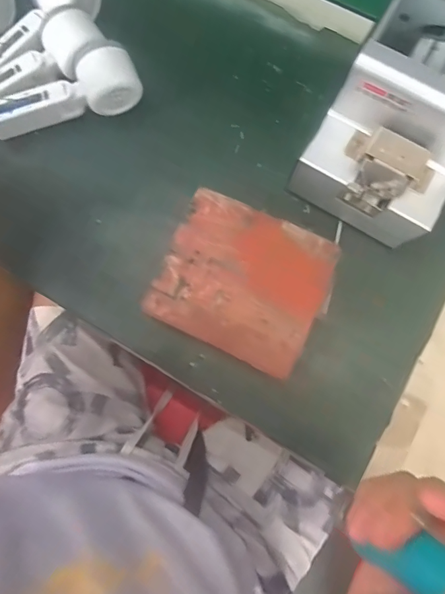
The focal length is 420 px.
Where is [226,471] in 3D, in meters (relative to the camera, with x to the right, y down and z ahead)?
(0.004, 0.218, 0.574)

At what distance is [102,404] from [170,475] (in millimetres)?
129

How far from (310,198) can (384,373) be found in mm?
180

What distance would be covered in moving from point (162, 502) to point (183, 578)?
0.276 feet

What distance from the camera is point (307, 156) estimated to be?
351 mm

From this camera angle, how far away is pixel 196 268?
0.382m

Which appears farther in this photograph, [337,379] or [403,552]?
[337,379]

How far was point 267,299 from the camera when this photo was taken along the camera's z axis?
1.272 ft

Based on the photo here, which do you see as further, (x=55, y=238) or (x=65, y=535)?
(x=55, y=238)

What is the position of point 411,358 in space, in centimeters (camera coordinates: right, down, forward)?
(17.7, 5.4, 41.8)

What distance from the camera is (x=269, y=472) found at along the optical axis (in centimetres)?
56.4

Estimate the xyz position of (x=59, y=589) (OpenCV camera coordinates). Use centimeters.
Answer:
(-11.1, 19.3, 30.6)

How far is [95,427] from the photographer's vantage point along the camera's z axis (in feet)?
1.831

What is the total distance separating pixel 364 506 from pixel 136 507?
0.256 meters

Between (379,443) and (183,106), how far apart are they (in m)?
0.387

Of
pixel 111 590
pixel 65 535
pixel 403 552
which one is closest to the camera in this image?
pixel 403 552

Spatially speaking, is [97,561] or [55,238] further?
[55,238]

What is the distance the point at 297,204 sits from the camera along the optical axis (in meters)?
0.428

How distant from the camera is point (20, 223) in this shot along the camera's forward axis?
1.401ft

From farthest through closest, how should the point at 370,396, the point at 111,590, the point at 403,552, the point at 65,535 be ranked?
1. the point at 370,396
2. the point at 65,535
3. the point at 111,590
4. the point at 403,552

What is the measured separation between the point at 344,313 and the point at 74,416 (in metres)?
0.355

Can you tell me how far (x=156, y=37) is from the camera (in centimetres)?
43.2

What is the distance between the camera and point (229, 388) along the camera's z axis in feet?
1.368
